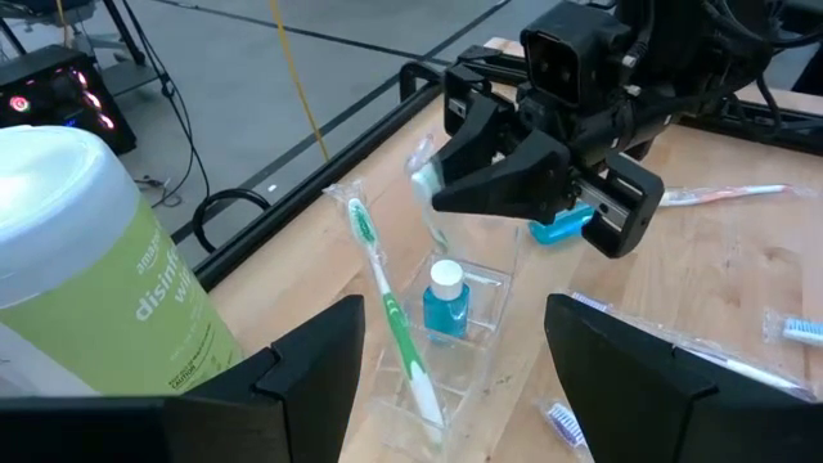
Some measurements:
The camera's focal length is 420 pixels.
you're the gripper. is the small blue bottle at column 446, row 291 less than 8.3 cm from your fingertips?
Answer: No.
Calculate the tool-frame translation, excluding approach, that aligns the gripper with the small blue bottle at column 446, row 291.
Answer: 1.3 cm to the right; 8.9 cm down.
